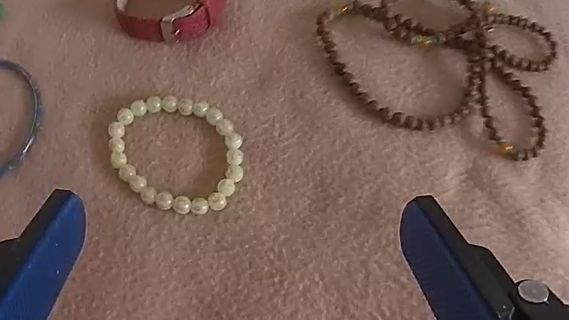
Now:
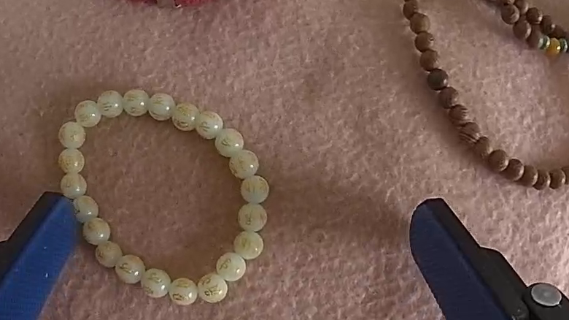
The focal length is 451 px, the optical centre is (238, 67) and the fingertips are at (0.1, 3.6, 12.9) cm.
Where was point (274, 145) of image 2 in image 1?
[243, 116]
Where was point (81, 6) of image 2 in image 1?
[114, 46]
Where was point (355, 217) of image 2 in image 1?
[296, 153]
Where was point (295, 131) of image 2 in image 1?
[254, 107]
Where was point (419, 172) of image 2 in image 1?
[334, 124]
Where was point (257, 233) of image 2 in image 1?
[239, 165]
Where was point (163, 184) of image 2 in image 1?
[179, 144]
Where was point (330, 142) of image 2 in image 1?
[276, 111]
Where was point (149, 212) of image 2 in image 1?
[172, 161]
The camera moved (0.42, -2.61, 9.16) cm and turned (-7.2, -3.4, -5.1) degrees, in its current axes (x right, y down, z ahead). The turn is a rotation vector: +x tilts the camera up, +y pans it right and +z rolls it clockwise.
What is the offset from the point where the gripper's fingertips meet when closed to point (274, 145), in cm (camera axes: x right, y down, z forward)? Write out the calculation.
Match in image 1: (243, 116)
Lens distortion: small
With the camera's turn undone = (243, 116) rotated by (7.2, 3.4, 5.1) degrees = (268, 61)
Parallax in y = 61 − 145 = -84 px
Pixels from centre = 61 − 67 = -6 px
Depth = (focal length × move down − pixels from centre × move ahead) / parallax = (451 × (-2.61) − (-6) × 9.16) / (-84) = (-1177.11 − (-54.96)) / (-84) = -1122.15 / (-84) = 13.4 cm
Right of the camera = (x − centre x) × depth / focal length = (274 − 238) × 13.4 / 451 = 1.1 cm
Down from the camera = (y − centre y) × depth / focal length = (145 − 67) × 13.4 / 451 = 2.3 cm
Offset = (right, down, depth) − fingertips = (1.1, 2.3, 13.4) − (0.1, 3.6, 12.9) = (1.0, -1.3, 0.5) cm
Between the fingers? maybe
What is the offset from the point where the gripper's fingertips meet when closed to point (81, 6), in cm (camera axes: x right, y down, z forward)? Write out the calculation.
Match in image 1: (114, 46)
Lens distortion: small
With the camera's turn undone = (114, 46) rotated by (7.2, 3.4, 5.1) degrees = (146, -21)
Parallax in x = 146 − 81 = 65 px
Pixels from centre = 146 − 238 = -92 px
Depth = (focal length × move right − pixels from centre × move ahead) / parallax = (451 × 0.42 − (-92) × 9.16) / 65 = (189.42 − (-842.72)) / 65 = 1032.14 / 65 = 15.9 cm
Right of the camera ≈ -5.8 cm
Down from the camera ≈ -2.3 cm
Offset = (right, down, depth) − fingertips = (-5.8, -2.3, 15.9) − (0.1, 3.6, 12.9) = (-5.9, -5.9, 3.0) cm
Between the fingers? no
